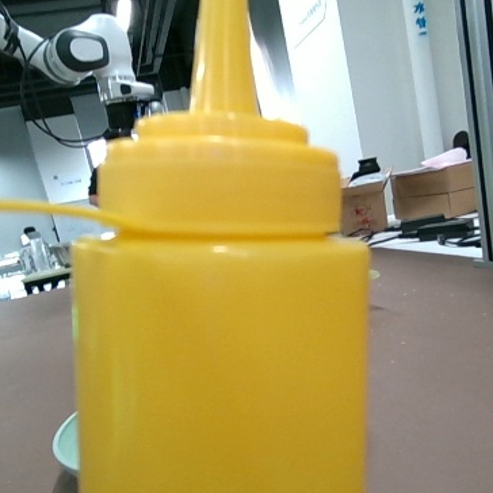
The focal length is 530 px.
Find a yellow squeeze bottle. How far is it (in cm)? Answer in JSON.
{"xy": [220, 310], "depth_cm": 7.5}
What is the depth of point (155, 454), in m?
0.08
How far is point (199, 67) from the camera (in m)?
0.09
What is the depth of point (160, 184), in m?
0.08
